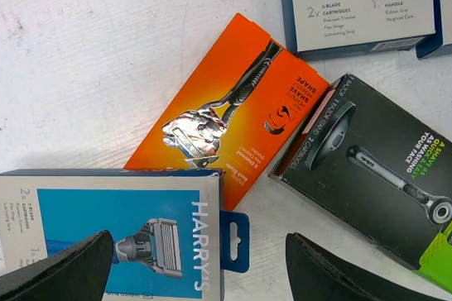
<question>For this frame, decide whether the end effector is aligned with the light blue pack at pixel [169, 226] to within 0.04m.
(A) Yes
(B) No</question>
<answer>B</answer>
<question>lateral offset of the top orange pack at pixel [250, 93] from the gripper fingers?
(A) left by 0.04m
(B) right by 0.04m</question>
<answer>B</answer>
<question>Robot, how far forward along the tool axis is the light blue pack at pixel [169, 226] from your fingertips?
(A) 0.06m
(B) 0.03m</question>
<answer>A</answer>
